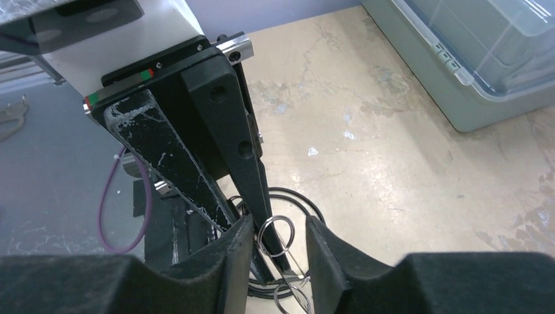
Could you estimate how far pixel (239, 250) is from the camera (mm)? 88 mm
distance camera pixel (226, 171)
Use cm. 15.8 cm
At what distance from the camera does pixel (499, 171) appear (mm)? 432 mm
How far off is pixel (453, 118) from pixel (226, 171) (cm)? 43.7 cm
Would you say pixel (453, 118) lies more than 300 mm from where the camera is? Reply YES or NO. YES
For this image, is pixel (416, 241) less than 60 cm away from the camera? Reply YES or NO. YES
